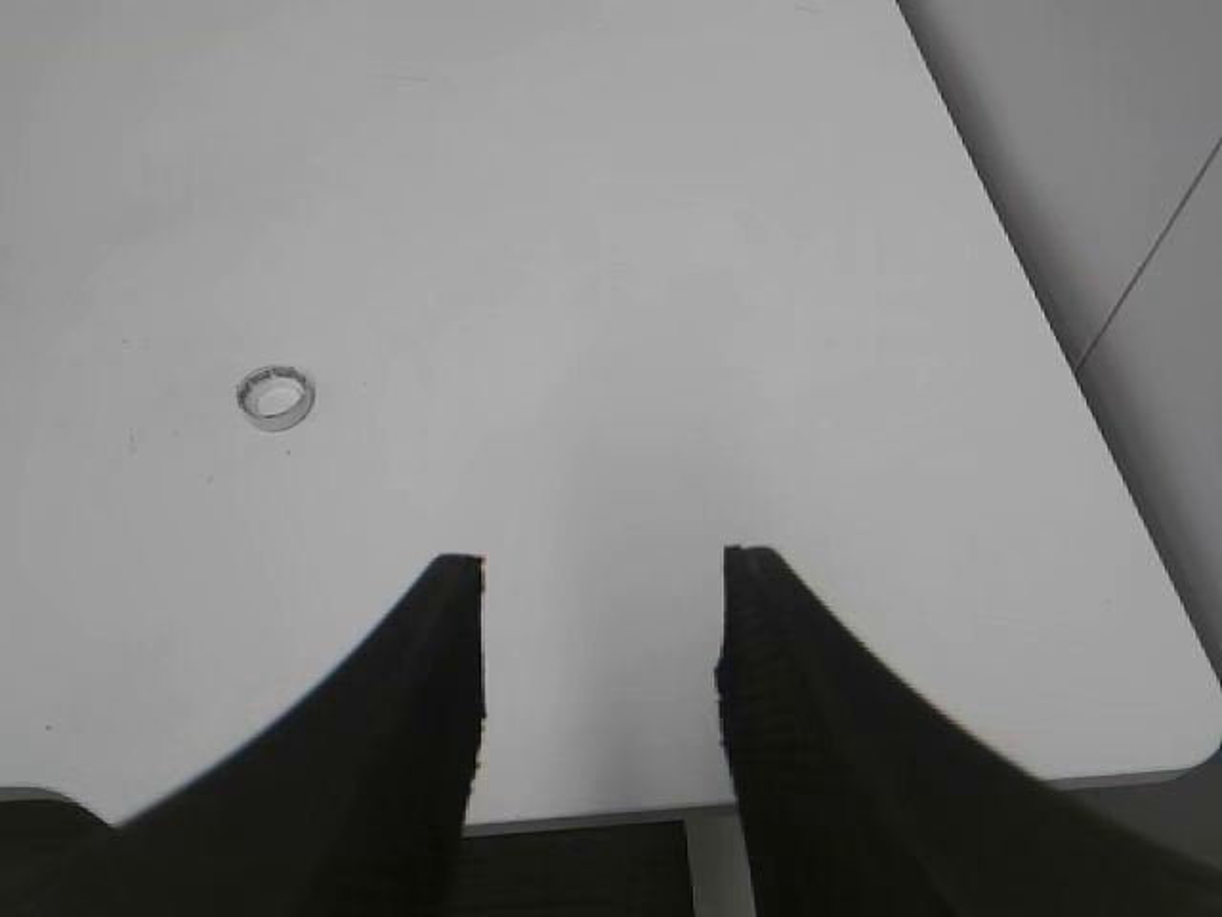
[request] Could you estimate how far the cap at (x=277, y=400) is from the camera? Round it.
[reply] In this image, the depth of the cap at (x=277, y=400) is roughly 0.43 meters.
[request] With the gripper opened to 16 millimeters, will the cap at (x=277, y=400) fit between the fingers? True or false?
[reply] false
